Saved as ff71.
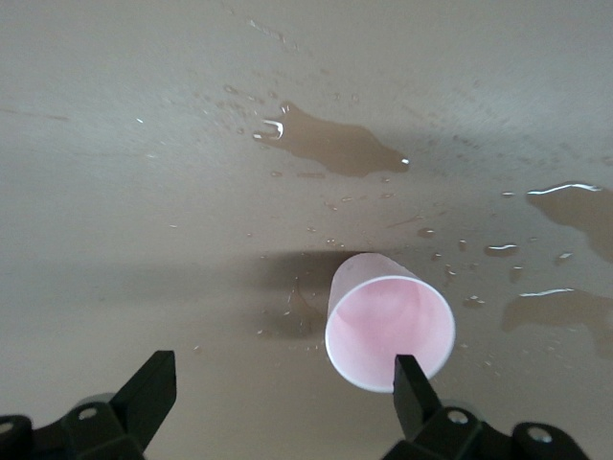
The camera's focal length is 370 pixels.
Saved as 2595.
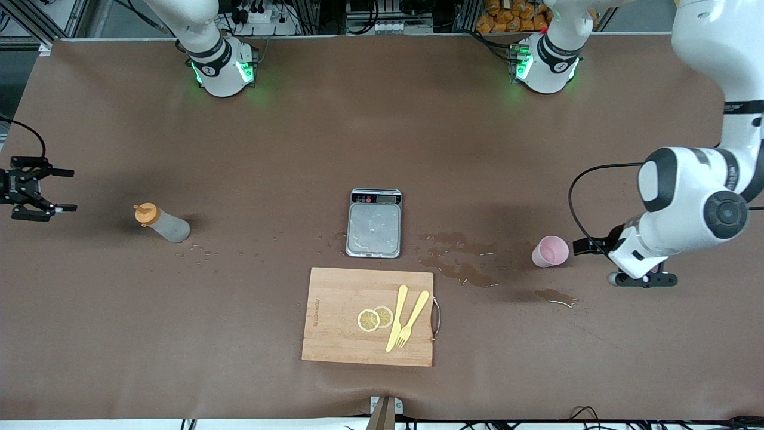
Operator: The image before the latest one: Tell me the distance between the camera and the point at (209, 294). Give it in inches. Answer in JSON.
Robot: {"answer_in": 11.8}
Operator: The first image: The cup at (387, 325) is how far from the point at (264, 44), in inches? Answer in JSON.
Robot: {"answer_in": 9.0}
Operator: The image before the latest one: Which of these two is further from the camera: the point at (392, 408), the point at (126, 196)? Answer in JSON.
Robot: {"answer": "point at (392, 408)"}
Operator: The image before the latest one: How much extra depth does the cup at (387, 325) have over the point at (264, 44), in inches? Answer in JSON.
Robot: {"answer_in": 1.5}
